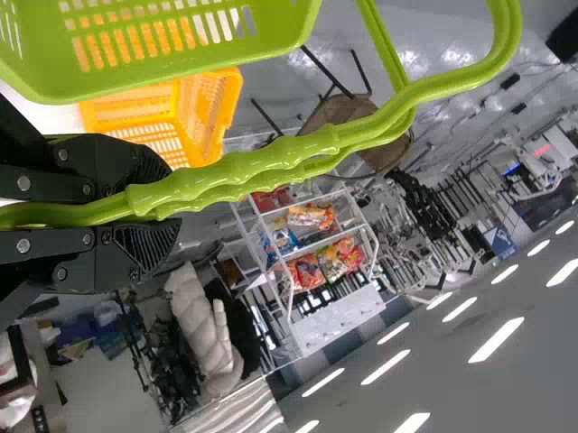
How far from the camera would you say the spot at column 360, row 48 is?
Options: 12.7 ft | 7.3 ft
7.3 ft
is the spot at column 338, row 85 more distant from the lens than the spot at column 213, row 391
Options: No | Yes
No
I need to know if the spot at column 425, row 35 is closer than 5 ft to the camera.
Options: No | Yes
No
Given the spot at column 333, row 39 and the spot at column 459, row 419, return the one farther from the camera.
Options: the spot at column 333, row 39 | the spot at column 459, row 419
the spot at column 459, row 419
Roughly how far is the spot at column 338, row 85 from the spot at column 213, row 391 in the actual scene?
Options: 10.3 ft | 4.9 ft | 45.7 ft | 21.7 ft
10.3 ft
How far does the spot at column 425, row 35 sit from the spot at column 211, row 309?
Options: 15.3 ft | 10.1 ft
10.1 ft
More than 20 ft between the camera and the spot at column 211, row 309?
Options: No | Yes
No
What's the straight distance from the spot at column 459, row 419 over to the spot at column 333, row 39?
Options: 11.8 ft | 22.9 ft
11.8 ft
